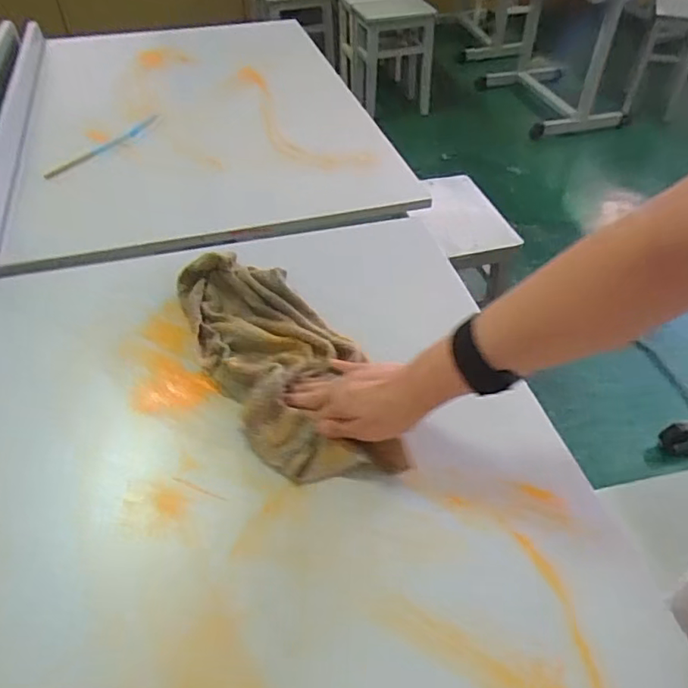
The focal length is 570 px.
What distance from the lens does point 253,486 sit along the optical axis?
51.2cm

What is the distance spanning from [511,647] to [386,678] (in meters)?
0.10

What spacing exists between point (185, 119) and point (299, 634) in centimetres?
90.3

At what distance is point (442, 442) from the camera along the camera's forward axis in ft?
1.75

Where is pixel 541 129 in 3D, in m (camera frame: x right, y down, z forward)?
(0.876, -0.950, 2.519)

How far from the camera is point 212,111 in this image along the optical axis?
1.07m

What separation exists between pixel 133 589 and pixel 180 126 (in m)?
0.82

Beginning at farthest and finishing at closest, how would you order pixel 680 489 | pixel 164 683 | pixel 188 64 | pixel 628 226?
pixel 188 64 > pixel 680 489 > pixel 164 683 > pixel 628 226

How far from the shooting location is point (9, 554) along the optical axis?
452 millimetres

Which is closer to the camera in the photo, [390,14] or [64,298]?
[64,298]

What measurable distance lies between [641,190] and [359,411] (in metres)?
2.16

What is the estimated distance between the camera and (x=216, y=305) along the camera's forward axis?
2.190ft

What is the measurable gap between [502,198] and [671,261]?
6.448ft

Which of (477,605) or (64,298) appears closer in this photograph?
(477,605)

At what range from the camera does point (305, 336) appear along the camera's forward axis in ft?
2.04

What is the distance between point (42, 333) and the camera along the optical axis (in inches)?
25.67

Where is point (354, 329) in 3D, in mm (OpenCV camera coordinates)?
(15, -19, 760)

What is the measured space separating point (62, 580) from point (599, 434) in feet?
4.20

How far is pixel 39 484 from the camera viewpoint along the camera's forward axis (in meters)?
0.50

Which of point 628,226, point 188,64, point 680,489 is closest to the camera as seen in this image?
point 628,226

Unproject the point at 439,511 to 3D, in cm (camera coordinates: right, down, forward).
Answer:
(8.3, 14.6, 49.5)

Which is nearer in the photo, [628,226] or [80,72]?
[628,226]

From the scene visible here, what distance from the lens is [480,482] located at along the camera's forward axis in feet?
1.68
